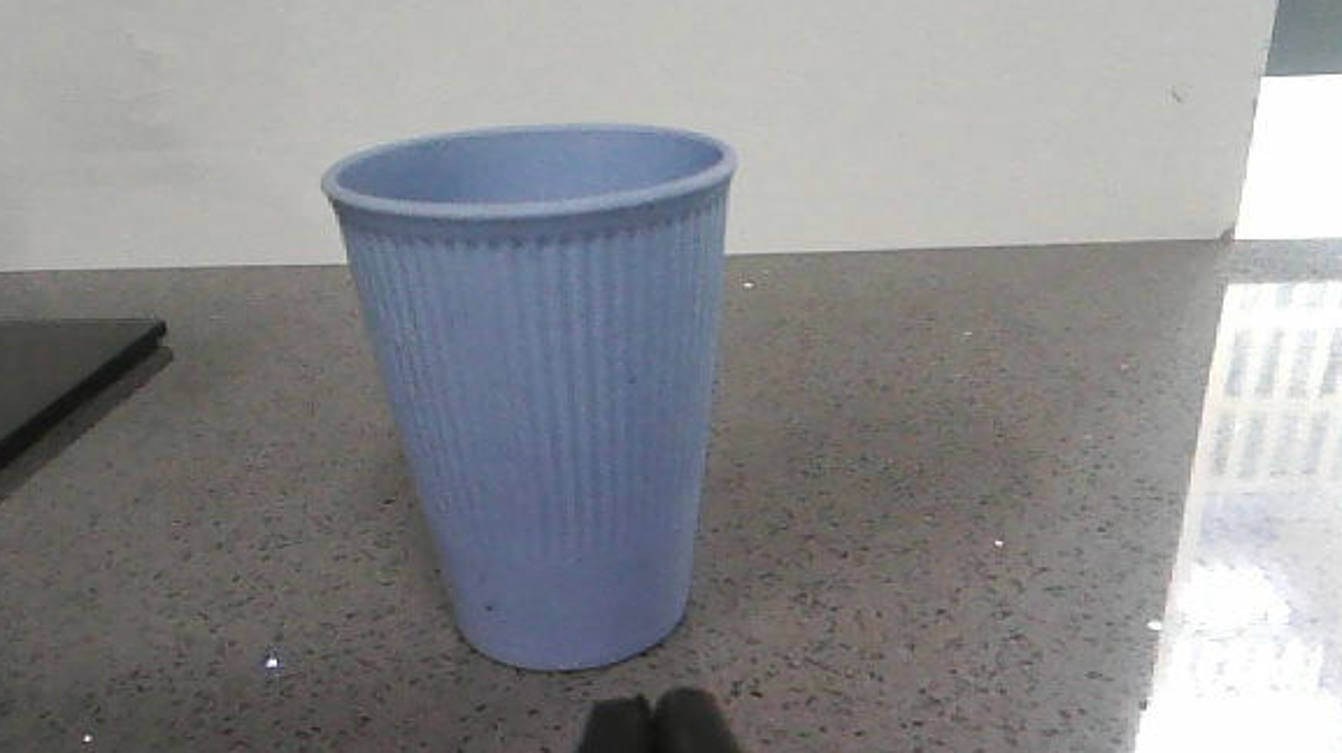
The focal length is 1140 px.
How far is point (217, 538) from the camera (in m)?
0.319
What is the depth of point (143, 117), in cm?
53.4
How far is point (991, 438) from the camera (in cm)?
35.9
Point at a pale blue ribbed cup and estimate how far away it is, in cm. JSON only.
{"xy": [540, 263], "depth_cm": 20.2}
